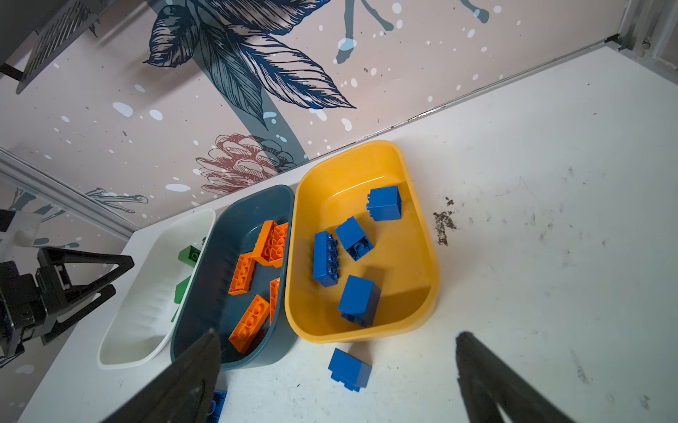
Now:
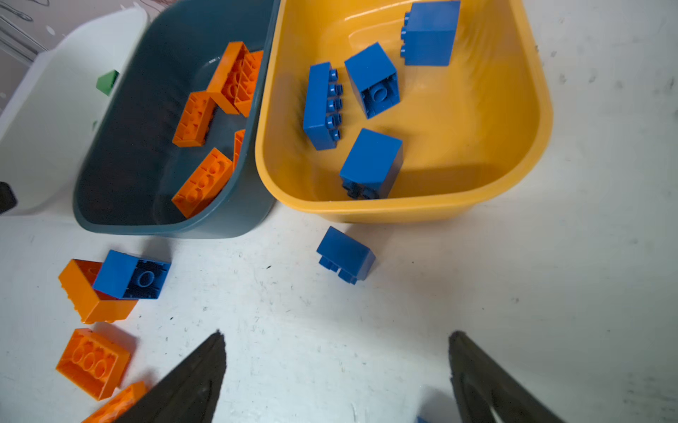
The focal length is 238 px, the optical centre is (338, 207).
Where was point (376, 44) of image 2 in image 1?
[352, 218]
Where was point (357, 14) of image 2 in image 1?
[342, 190]
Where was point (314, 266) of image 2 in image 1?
[330, 380]
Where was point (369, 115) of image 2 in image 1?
[355, 259]
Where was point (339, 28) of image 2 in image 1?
[331, 200]
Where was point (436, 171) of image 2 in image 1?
[403, 295]
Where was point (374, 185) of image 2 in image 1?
[360, 315]
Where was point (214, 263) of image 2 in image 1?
[258, 387]
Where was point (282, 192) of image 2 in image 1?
[303, 332]
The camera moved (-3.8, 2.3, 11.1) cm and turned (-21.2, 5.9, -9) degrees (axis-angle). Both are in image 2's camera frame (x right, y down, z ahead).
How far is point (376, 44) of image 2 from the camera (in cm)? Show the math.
In image 1: (352, 218)
Lens distortion: small, but non-square pixels can throw off triangulation
Depth by eye ≈ 19.7 cm
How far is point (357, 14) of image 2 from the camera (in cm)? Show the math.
In image 1: (342, 190)
Lens distortion: small, but non-square pixels can throw off triangulation
Depth by eye ≈ 25.3 cm
